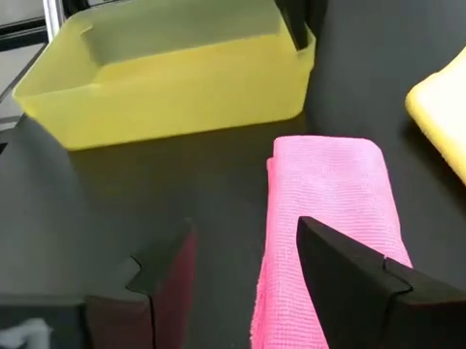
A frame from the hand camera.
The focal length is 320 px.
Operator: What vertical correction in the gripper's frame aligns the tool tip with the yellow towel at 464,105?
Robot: Go 2.5 centimetres up.
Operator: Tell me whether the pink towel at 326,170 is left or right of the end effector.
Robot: Right.
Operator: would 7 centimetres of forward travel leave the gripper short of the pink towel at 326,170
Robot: yes
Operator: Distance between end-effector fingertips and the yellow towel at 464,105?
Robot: Distance is 21.2 centimetres.
